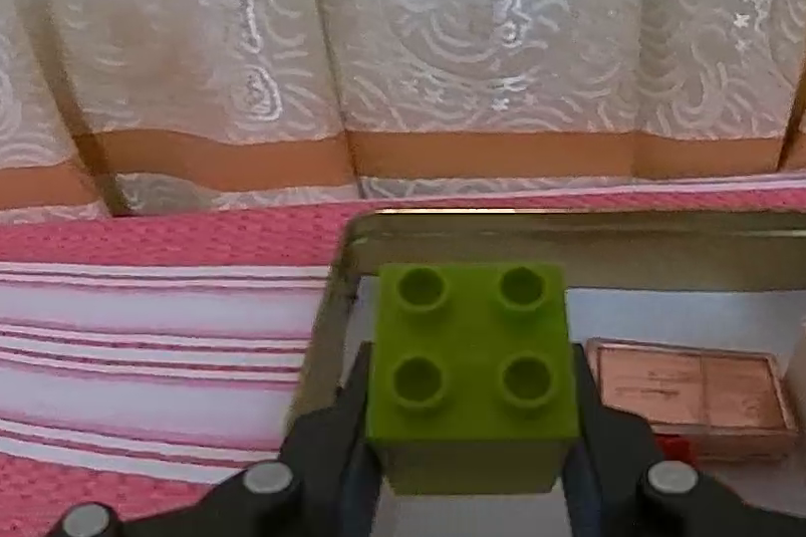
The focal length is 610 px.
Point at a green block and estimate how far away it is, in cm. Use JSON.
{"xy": [474, 397], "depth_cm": 8.6}
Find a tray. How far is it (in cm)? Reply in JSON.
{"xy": [646, 252], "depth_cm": 24.5}
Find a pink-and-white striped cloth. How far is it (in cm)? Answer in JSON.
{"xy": [116, 361], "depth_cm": 22.4}
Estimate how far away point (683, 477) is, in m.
0.07
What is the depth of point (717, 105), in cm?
32.8
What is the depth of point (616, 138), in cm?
33.2
